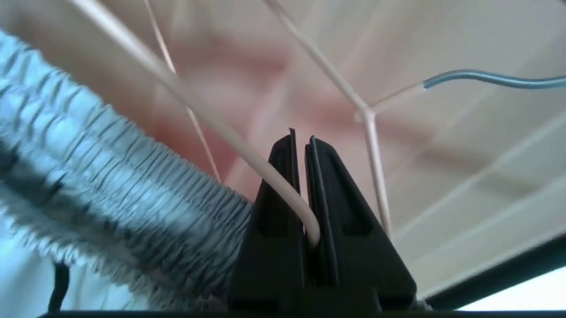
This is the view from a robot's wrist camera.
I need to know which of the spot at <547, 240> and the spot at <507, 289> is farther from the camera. the spot at <507, 289>
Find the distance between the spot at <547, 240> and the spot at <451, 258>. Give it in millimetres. 212 millimetres
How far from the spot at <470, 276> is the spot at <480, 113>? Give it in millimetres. 676 millimetres
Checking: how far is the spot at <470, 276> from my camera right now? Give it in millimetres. 841 millimetres
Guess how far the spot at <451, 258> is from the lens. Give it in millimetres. 763 millimetres
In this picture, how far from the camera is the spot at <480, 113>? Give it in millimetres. 381 millimetres
